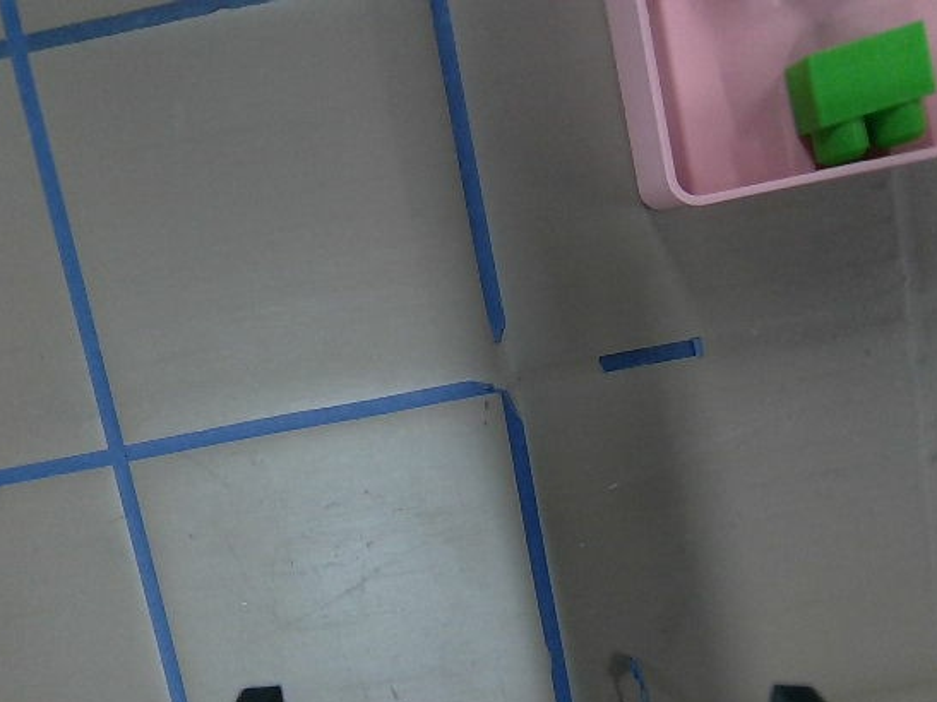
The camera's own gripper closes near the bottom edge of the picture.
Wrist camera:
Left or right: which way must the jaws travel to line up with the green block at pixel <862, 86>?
Right
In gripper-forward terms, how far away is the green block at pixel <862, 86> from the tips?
28.2 cm
